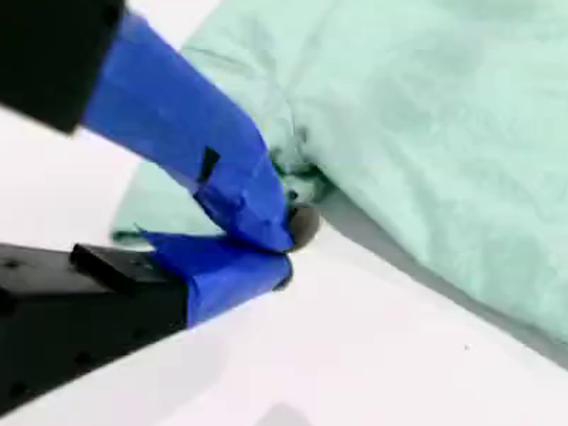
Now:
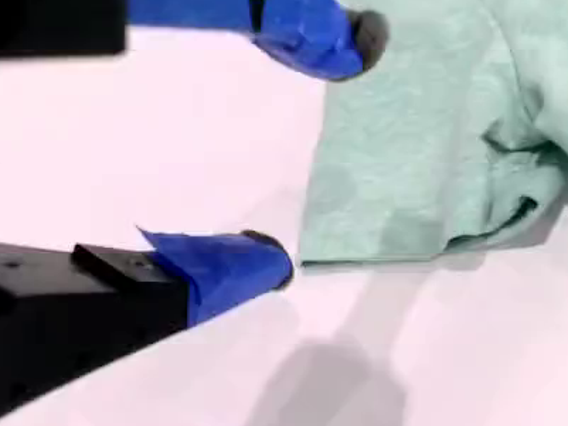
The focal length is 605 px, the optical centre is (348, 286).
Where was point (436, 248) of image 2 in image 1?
hidden
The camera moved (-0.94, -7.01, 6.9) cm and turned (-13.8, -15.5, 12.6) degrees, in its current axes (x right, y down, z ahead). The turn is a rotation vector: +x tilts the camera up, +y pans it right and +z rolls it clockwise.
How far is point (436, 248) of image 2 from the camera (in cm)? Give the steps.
Match in image 1: hidden, so can't triangulate
Depth ≈ 14.3 cm
